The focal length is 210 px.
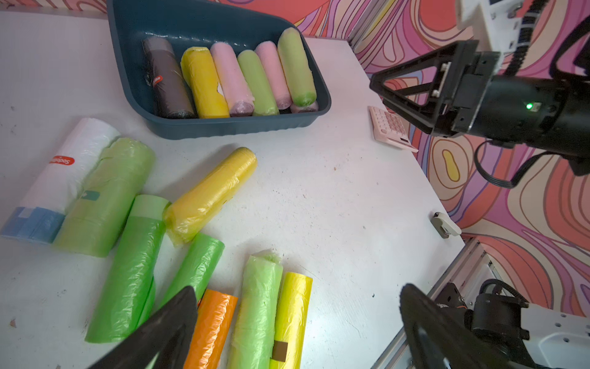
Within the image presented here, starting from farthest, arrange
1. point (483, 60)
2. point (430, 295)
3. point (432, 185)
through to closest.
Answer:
point (432, 185) > point (430, 295) > point (483, 60)

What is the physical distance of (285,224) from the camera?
37.0 centimetres

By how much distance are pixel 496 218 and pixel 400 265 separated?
0.34 metres

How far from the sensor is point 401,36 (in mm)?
629

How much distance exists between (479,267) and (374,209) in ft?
1.22

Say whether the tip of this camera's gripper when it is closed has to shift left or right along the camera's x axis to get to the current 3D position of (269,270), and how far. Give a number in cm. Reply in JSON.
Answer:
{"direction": "left", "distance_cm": 3.6}

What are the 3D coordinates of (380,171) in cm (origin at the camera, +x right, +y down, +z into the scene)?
(21.9, -2.5, 53.5)

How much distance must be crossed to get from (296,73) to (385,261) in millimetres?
406

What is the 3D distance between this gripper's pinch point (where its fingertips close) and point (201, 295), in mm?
219

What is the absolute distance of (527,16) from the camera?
0.18 meters

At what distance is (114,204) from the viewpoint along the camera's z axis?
0.24 meters

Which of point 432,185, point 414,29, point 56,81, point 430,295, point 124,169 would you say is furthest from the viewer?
point 432,185

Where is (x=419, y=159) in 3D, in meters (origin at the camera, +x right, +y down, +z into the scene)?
(0.408, -0.068, 0.685)

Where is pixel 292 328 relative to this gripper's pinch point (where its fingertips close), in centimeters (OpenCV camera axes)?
(-0.6, 13.4, 18.1)

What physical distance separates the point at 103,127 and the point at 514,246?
0.90 m

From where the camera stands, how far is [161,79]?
12.91 inches

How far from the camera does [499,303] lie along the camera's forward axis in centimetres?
34.7

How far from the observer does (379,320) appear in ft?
1.25

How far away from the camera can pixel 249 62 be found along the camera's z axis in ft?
1.34

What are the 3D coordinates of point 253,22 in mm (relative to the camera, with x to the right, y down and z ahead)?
(-91, -318, 443)

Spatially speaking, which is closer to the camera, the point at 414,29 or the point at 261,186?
the point at 261,186

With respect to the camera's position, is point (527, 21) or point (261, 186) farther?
point (261, 186)

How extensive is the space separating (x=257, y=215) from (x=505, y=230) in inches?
25.96

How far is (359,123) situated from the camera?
57.0cm

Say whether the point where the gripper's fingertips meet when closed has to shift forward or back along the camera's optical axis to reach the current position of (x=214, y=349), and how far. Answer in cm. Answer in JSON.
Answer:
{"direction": "forward", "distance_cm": 14.6}

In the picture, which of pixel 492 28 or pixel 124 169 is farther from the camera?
pixel 124 169

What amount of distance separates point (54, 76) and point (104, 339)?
34.5 centimetres
